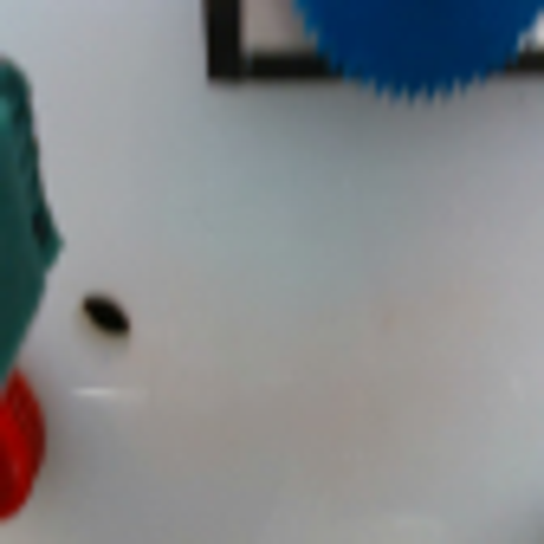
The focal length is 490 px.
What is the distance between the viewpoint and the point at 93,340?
294 millimetres

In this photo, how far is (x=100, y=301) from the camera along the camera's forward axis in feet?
0.937

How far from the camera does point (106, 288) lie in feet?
0.930

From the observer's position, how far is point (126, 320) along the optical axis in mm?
289

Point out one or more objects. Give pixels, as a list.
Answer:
- white table (327, 327)
- red gear (16, 443)

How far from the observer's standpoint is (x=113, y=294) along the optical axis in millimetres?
285
